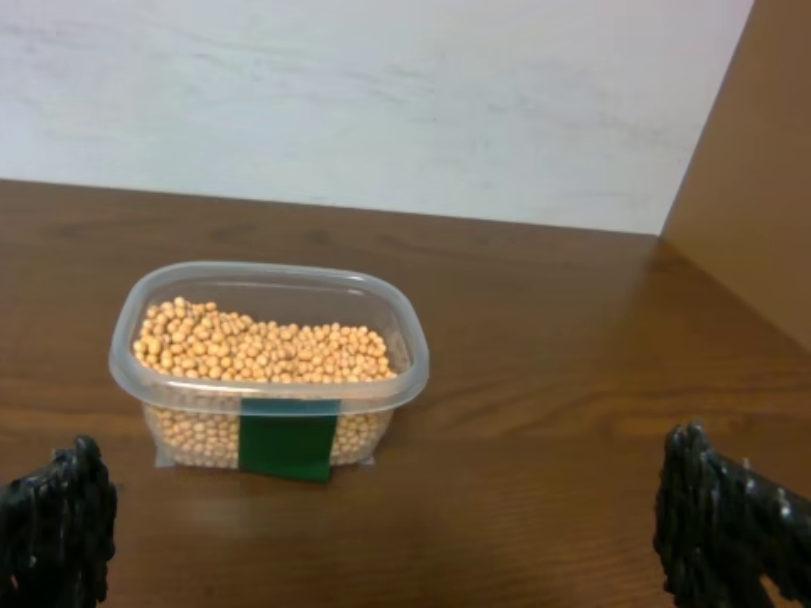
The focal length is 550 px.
the dark green label at (284, 450) distance (gripper tips):
19.5 centimetres
